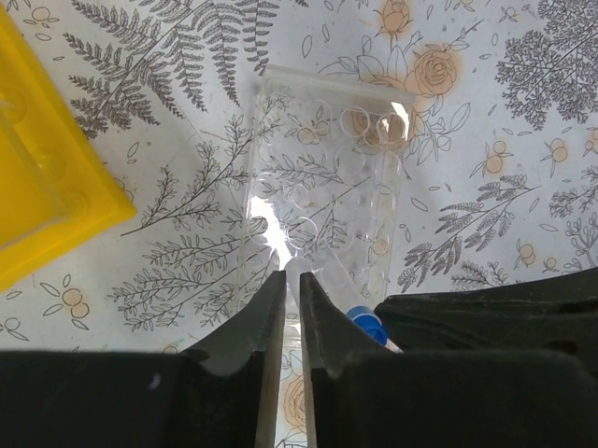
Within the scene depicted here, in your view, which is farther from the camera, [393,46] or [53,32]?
[393,46]

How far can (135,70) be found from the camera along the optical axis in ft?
0.678

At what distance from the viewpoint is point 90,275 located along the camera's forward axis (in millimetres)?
208

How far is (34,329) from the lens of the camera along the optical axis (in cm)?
20.4

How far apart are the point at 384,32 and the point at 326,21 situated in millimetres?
34

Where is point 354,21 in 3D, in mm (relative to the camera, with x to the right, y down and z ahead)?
(31, -115, 226)

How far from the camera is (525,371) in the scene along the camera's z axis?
33 millimetres

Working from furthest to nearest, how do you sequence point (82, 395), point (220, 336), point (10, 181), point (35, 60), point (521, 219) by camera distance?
1. point (521, 219)
2. point (35, 60)
3. point (10, 181)
4. point (220, 336)
5. point (82, 395)

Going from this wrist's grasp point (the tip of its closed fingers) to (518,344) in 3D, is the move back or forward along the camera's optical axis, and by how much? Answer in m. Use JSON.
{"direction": "back", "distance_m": 0.045}

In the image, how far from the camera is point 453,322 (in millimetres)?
126

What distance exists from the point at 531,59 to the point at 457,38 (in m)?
0.051

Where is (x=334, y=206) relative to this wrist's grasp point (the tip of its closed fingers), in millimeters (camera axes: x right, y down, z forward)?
(22, -30, 81)

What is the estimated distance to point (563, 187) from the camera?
25.7 centimetres

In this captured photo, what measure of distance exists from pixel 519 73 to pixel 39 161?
0.272m

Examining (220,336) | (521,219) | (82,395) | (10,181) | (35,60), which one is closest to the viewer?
(82,395)

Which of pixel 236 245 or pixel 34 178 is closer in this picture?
pixel 34 178

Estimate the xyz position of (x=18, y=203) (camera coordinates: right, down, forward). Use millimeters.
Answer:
(-83, -6, 117)

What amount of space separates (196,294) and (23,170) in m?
0.118

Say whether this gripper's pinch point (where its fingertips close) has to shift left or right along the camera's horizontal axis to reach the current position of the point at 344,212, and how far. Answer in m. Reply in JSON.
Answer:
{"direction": "right", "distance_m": 0.028}

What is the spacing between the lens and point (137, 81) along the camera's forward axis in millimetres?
207

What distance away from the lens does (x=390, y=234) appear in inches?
9.33

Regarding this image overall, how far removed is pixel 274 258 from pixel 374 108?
0.103 meters

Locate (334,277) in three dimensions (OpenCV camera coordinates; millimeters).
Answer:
(21, 31, 232)

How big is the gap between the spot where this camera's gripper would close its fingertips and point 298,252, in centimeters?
7.8

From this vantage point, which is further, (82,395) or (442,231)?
(442,231)

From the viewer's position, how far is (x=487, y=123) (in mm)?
245

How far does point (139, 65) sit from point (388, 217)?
159mm
